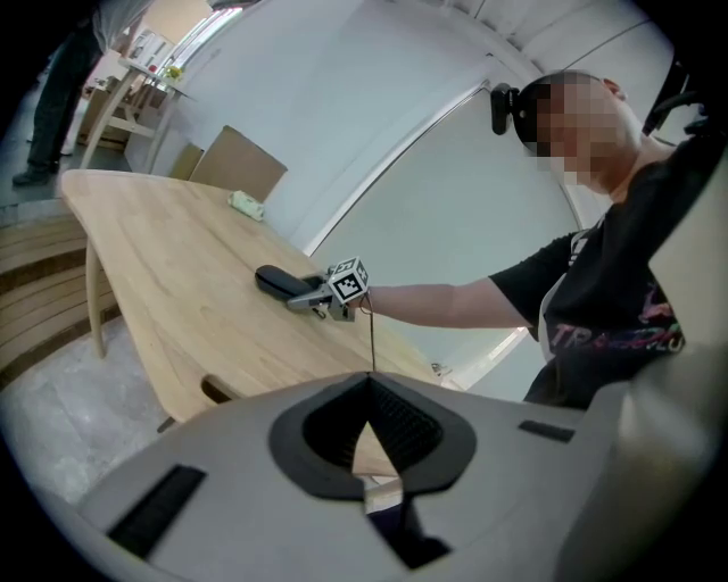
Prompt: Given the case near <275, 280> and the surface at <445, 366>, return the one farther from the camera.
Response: the surface at <445, 366>

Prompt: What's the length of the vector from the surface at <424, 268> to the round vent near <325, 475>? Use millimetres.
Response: I can't tell, because I don't see any round vent.

